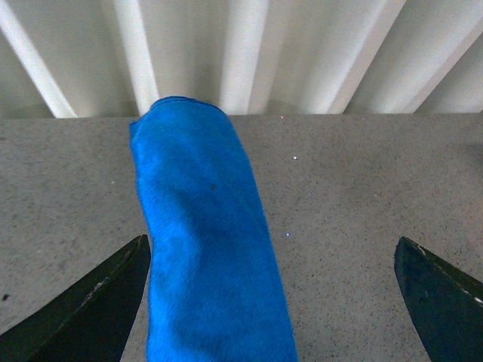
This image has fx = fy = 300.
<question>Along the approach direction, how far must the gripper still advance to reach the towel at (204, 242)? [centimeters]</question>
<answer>11.6 centimeters forward.</answer>
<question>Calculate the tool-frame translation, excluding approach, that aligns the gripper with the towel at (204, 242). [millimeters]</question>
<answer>39 millimeters to the left and 97 millimeters down.</answer>
